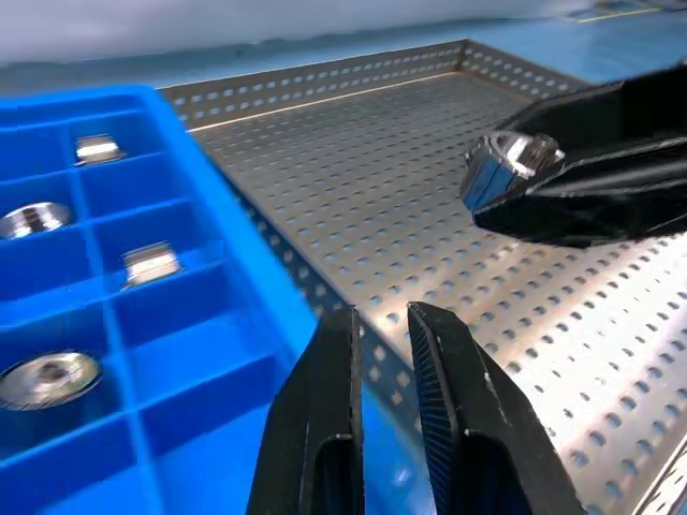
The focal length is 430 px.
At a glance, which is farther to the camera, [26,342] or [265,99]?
[265,99]

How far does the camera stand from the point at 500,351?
0.248m

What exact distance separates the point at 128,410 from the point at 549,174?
0.146 m

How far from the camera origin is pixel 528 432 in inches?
2.41

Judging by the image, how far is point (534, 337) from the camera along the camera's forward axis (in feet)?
0.846

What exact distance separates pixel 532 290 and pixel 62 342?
270 mm

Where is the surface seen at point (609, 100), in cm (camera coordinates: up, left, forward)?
(5.1, -8.2, 13.0)

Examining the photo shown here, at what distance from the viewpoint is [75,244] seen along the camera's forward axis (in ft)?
0.652

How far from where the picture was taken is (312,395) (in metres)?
0.069

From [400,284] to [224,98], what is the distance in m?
0.284

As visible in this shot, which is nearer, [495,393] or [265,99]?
[495,393]

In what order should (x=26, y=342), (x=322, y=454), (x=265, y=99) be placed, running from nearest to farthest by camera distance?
(x=322, y=454)
(x=26, y=342)
(x=265, y=99)

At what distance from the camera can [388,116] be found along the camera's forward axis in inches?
18.38

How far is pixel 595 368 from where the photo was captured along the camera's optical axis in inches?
9.57

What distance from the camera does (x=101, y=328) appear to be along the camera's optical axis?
177 mm

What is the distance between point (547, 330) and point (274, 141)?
0.957ft

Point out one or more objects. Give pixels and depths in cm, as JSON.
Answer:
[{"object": "held roller", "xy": [510, 163], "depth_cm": 11.7}]

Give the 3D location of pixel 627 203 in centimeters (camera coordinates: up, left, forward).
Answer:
(1.4, -6.8, 10.0)
